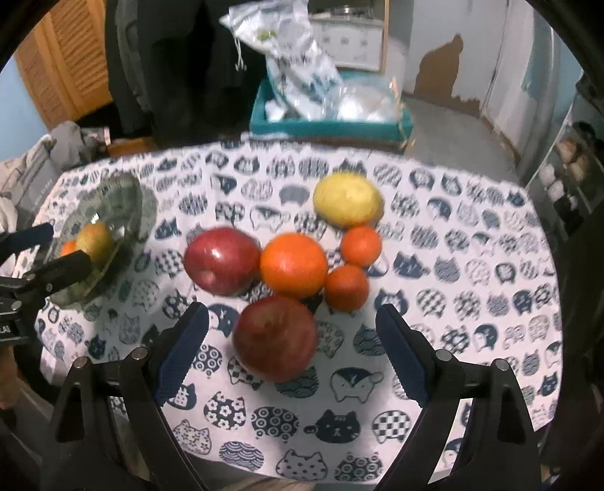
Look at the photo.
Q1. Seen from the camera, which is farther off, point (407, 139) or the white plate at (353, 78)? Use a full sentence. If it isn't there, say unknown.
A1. unknown

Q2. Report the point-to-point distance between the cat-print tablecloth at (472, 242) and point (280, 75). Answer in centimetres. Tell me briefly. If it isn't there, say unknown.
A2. Straight-line distance, the cat-print tablecloth at (472, 242) to point (280, 75): 50.0 cm.

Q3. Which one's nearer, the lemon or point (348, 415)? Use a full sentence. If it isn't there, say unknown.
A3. Of the lemon and point (348, 415), the shallower in depth is point (348, 415).

